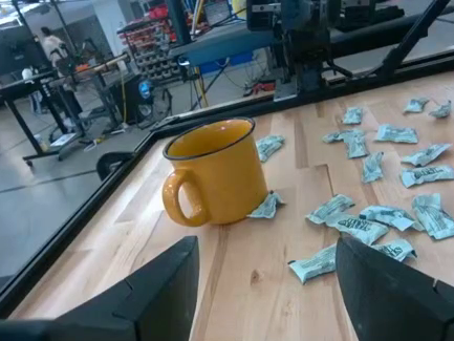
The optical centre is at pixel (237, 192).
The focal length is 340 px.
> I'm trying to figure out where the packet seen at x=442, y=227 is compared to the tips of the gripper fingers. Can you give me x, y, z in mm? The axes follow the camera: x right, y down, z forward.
(137, 6, 133)
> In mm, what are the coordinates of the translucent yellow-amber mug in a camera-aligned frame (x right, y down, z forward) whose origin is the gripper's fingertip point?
(-36, -41, 216)
